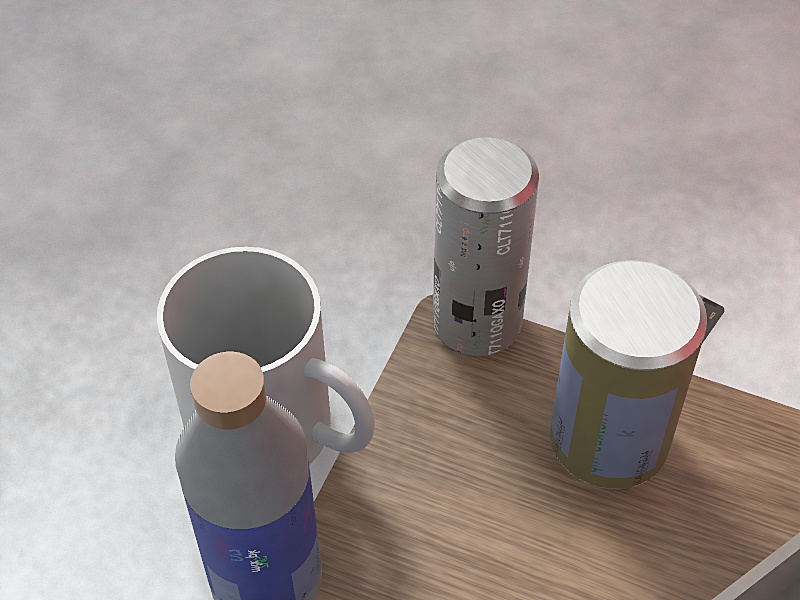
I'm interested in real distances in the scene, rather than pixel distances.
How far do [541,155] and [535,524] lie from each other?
272 mm

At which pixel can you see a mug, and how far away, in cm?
[263,327], 72.1 cm

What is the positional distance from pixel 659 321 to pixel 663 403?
0.044 metres

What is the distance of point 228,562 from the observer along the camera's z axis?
59.8cm

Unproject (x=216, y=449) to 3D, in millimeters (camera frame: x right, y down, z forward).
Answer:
(-77, 63, 541)

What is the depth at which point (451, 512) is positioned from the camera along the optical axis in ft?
2.277

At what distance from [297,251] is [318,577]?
0.228 meters

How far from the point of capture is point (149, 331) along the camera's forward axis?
2.523ft

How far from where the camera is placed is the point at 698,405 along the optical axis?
734 millimetres

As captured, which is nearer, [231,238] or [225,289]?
[225,289]

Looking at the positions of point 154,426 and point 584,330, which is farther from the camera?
point 154,426

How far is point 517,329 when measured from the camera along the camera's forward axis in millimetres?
750

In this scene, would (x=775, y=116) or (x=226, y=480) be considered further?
(x=775, y=116)

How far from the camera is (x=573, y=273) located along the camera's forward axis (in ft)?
2.605

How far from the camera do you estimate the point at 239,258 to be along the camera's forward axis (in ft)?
2.209

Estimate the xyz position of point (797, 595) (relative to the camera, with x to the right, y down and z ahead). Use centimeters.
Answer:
(20.3, 15.1, 66.0)

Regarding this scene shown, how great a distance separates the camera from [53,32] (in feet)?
3.061

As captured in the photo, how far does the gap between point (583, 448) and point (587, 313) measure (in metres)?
0.090
